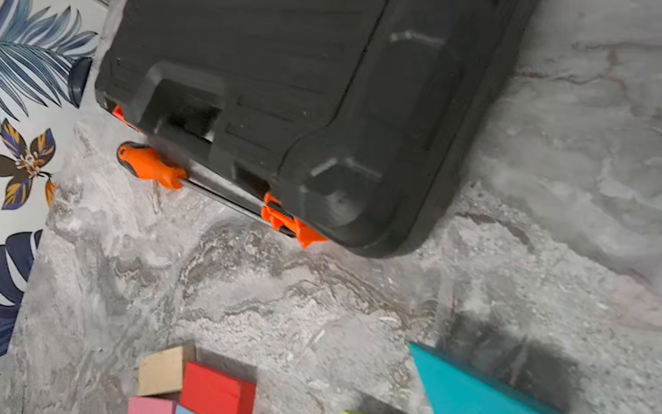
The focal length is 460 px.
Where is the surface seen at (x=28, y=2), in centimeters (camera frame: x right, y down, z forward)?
(-47.0, -30.0, 61.5)

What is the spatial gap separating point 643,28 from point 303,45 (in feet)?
0.500

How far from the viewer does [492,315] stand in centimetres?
24.6

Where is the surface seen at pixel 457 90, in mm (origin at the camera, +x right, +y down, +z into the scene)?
(53, -50, 226)

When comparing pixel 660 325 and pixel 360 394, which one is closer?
pixel 660 325

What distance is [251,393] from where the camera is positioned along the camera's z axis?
1.011 feet

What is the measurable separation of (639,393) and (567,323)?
1.21 inches

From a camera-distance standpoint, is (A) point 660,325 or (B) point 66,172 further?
(B) point 66,172

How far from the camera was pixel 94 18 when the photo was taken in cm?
69.8

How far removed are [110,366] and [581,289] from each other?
0.385 metres

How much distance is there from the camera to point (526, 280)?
24.2cm

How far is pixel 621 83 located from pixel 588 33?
30mm

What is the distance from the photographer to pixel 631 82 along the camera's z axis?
241 millimetres

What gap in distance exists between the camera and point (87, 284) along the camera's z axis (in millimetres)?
482

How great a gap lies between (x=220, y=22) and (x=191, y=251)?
18.2 cm

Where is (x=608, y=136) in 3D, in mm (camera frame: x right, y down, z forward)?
(118, -30, 241)

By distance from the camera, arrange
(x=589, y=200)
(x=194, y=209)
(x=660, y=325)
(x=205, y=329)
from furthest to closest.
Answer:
(x=194, y=209) → (x=205, y=329) → (x=589, y=200) → (x=660, y=325)

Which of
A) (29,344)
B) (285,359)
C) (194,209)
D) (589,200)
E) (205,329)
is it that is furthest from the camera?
(29,344)

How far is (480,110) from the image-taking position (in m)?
0.248

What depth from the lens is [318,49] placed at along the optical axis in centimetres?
24.6

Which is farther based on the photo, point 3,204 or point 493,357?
point 3,204

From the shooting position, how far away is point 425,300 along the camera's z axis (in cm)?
26.5

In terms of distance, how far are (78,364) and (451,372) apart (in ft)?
1.327
